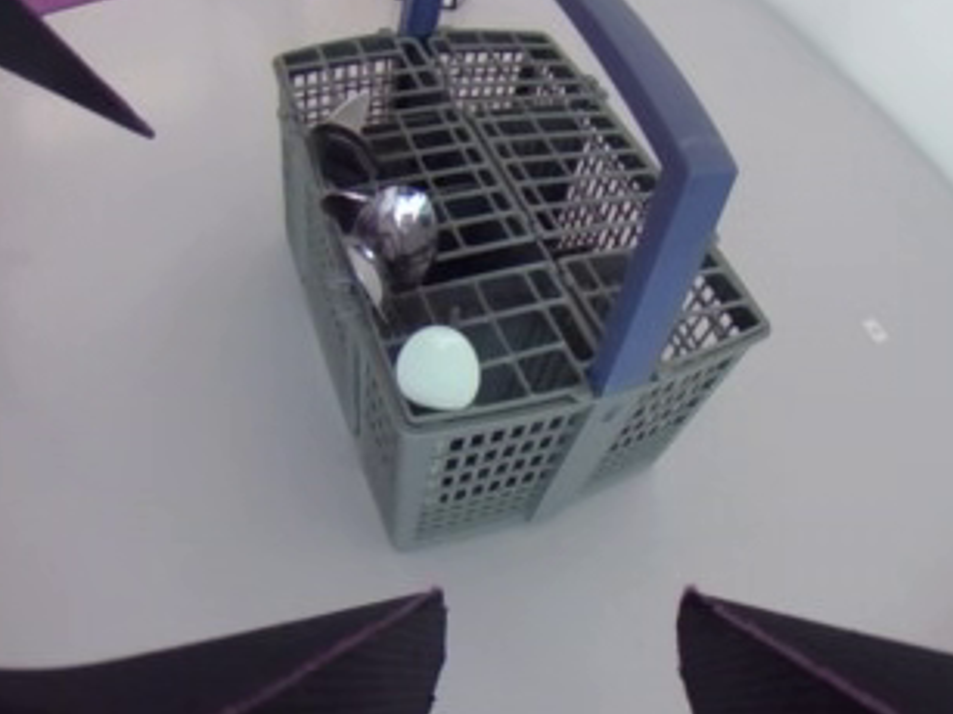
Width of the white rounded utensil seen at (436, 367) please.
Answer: Side to side, the width of the white rounded utensil seen at (436, 367) is about 0.9 in.
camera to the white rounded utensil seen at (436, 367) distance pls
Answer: The depth of the white rounded utensil seen at (436, 367) is 7.6 in.
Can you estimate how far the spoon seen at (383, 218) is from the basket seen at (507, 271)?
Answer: Straight-line distance, the basket seen at (507, 271) to the spoon seen at (383, 218): 2.0 in.
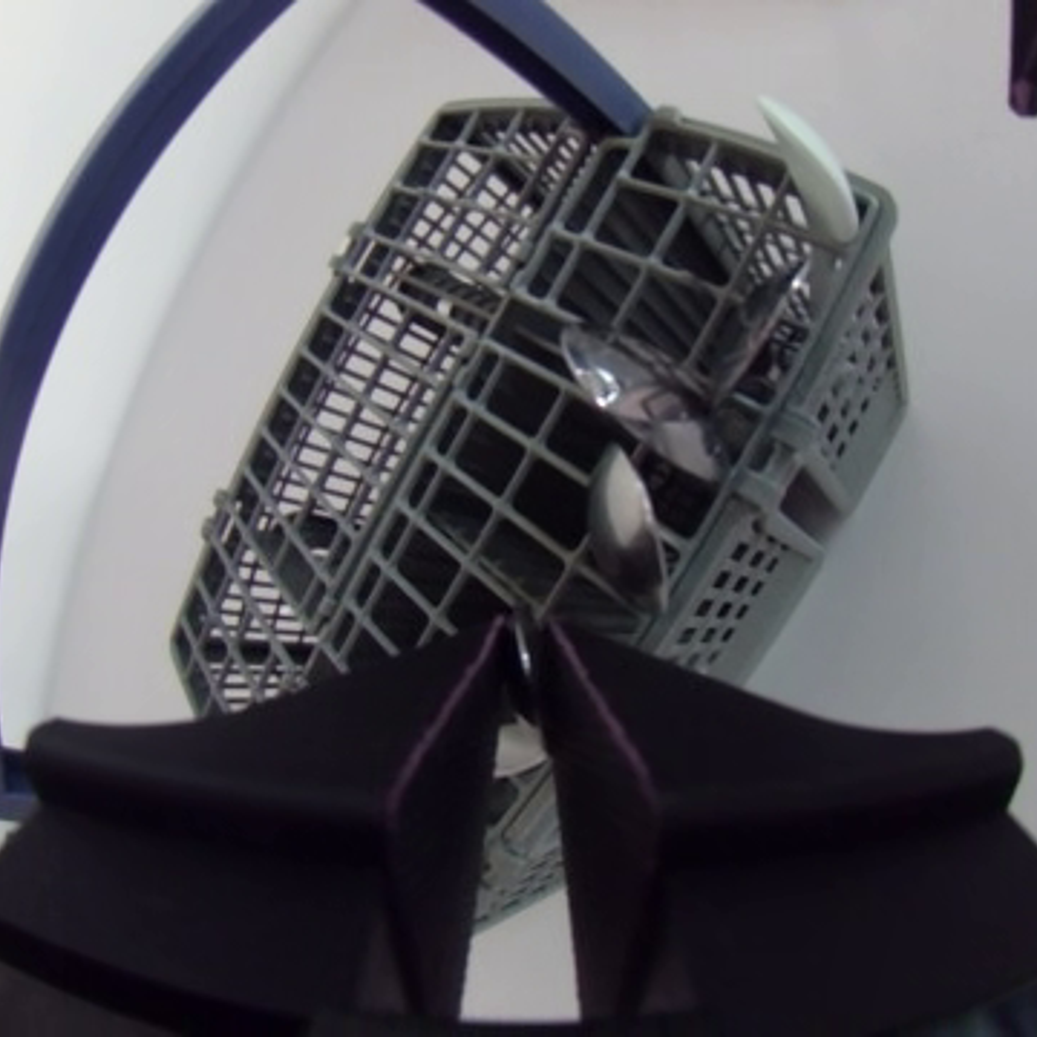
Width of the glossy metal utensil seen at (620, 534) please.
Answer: Side to side, the width of the glossy metal utensil seen at (620, 534) is about 0.5 in.
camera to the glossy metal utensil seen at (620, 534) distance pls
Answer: The depth of the glossy metal utensil seen at (620, 534) is 4.5 in.
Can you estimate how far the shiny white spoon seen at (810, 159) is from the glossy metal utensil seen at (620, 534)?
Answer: Straight-line distance, the glossy metal utensil seen at (620, 534) to the shiny white spoon seen at (810, 159): 2.8 in.
